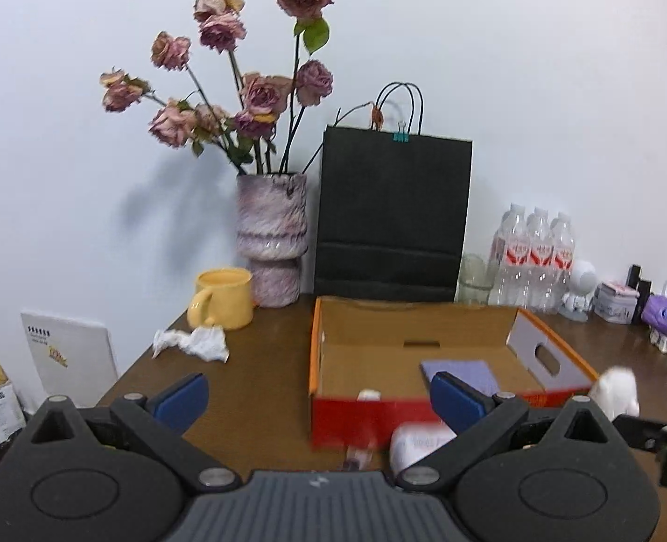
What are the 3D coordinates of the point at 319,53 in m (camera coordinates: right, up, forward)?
(-0.025, 0.442, 0.610)

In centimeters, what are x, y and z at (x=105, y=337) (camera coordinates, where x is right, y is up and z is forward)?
(-64.3, -18.2, 82.0)

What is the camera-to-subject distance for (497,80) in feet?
1.971

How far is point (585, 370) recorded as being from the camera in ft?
1.086

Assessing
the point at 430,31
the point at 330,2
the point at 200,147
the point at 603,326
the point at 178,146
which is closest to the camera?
the point at 330,2

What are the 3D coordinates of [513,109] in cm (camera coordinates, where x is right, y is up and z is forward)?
(38.4, 34.8, 61.6)

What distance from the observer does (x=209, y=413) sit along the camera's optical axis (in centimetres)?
35.0

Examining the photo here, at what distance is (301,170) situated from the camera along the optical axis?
2.225 ft

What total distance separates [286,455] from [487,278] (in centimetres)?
55.7

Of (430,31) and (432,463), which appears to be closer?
(432,463)

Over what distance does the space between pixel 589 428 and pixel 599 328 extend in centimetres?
77.6

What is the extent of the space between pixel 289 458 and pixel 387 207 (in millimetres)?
428

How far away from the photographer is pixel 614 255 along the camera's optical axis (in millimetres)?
686

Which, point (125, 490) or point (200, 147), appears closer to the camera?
point (125, 490)

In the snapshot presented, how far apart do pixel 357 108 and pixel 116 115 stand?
570 millimetres

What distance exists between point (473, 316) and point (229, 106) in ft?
2.013

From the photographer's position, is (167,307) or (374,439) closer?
(374,439)

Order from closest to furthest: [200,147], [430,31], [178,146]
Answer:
[178,146]
[200,147]
[430,31]

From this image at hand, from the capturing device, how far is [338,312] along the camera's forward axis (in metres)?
0.510

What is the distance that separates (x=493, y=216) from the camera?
688 mm

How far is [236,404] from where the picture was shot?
1.213 feet

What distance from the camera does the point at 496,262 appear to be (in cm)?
67.7

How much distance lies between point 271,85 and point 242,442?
45.1 cm
